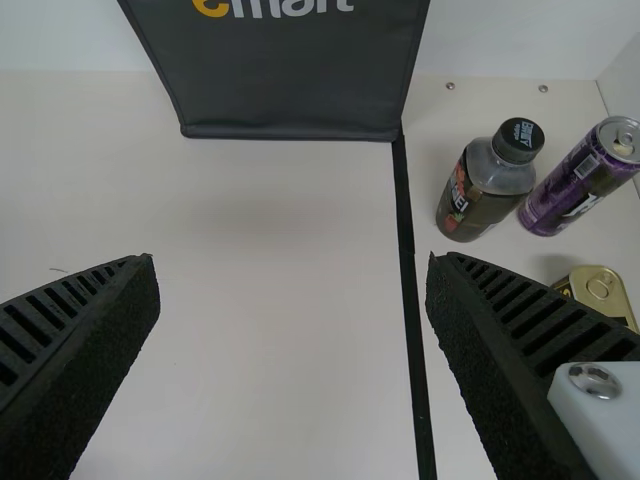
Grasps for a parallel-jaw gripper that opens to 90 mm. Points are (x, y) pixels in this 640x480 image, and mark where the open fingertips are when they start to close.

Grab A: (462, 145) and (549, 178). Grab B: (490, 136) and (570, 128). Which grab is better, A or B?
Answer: A

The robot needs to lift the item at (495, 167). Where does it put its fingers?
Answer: [[466, 136], [542, 183]]

